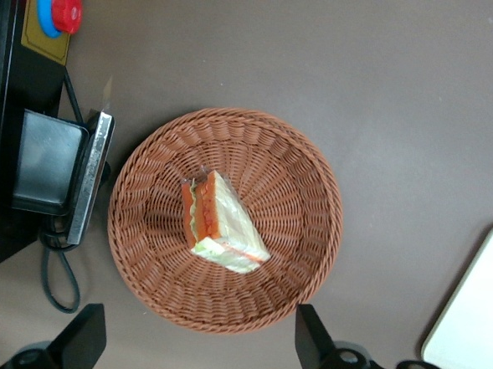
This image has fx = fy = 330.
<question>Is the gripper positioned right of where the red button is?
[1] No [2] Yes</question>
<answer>[2]</answer>
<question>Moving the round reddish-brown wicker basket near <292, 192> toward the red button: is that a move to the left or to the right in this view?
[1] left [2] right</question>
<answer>[1]</answer>
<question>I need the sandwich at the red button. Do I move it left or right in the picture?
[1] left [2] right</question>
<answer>[1]</answer>
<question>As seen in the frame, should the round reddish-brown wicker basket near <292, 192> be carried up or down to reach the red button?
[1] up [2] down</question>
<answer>[1]</answer>
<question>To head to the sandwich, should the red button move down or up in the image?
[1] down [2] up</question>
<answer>[1]</answer>
